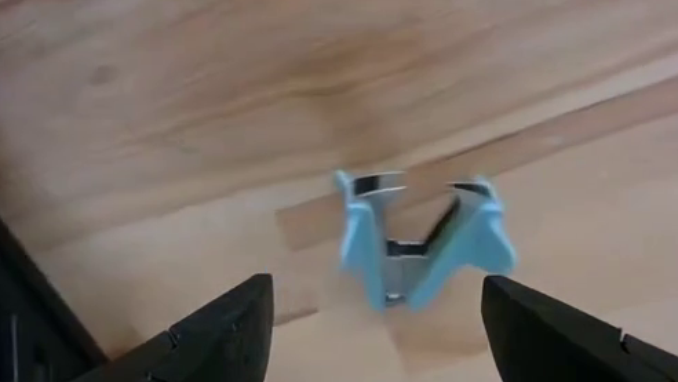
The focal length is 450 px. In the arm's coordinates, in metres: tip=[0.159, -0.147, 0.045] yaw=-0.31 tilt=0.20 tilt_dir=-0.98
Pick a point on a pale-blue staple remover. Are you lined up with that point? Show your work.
Pale-blue staple remover: at (403, 269)
Spot straight below the gripper: (353, 237)
Error right in the picture ≈ 0.018 m
Error up in the picture ≈ -0.016 m
Picture right, in the arm's axes = (cos(yaw), sin(yaw)) = (cos(-0.31), sin(-0.31)) = (0.952, -0.305)
Picture up, in the arm's axes = (-sin(yaw), cos(yaw)) = (0.305, 0.952)
Move = error right × picture right + error up × picture up = 0.018 × (0.952, -0.305) + (-0.016) × (0.305, 0.952) = (0.012, -0.021) m
New position = tip + move = (0.159, -0.147) + (0.012, -0.021) = (0.171, -0.168) m
Length of the move = √(0.012² + (-0.021)²) = 0.024 m
Lined up (within 0.02 m)? 0.024 ≥ 0.02, so no
